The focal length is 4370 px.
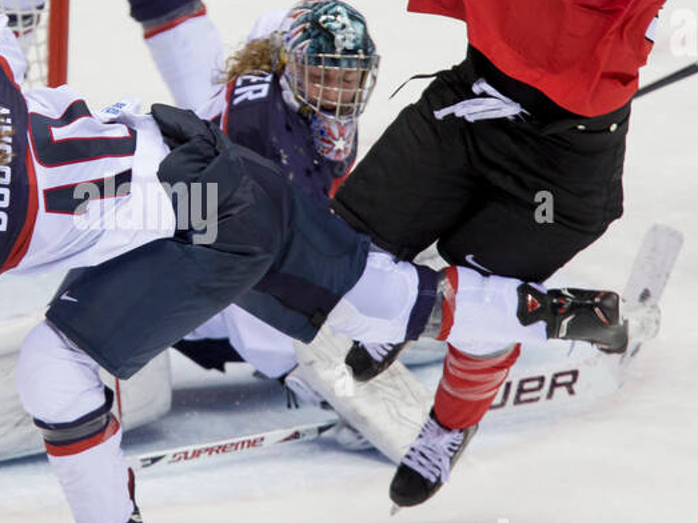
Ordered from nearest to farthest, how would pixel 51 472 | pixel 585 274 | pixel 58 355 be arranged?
1. pixel 58 355
2. pixel 51 472
3. pixel 585 274

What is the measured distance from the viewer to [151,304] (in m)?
6.27

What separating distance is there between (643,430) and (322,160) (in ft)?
2.93

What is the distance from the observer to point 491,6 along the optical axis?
6843 mm

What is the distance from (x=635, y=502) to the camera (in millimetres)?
7385

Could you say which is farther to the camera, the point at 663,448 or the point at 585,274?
the point at 585,274

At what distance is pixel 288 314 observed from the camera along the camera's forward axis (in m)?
6.82

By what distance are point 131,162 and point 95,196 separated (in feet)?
0.44

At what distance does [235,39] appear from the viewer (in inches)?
441

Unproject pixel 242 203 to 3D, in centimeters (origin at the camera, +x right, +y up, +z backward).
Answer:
(-16, 9, -640)

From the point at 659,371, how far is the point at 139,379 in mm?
1158

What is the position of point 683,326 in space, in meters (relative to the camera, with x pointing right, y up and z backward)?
(0.68, -0.13, -8.86)

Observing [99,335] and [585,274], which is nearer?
[99,335]

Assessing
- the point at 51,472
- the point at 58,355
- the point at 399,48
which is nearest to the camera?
the point at 58,355

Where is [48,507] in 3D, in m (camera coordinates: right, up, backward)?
(-0.51, -0.42, -7.37)

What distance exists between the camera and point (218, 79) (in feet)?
26.6

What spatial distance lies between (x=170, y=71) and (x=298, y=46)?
2.23m

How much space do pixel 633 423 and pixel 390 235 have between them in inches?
43.7

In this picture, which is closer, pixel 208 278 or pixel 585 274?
pixel 208 278

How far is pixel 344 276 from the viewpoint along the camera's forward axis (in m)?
6.70

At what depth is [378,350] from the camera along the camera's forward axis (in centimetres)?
736

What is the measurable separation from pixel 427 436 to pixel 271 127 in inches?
24.0

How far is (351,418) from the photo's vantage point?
777 centimetres
